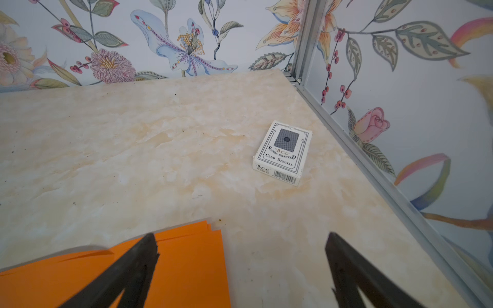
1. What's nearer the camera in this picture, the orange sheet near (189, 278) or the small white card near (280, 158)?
The orange sheet.
